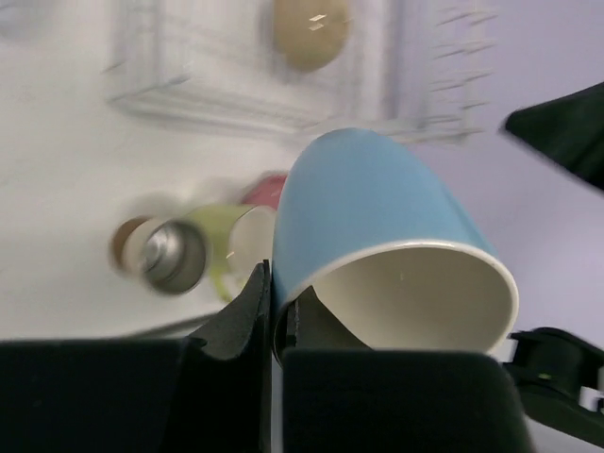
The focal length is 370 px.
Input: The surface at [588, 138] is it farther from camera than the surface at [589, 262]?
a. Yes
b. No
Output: b
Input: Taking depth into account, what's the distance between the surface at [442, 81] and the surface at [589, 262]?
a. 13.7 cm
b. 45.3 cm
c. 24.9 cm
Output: b
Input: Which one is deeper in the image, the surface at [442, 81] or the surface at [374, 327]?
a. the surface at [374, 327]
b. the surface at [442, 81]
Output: b
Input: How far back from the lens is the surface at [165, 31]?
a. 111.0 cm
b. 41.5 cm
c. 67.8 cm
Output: b
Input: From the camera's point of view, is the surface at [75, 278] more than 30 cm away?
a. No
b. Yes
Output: b
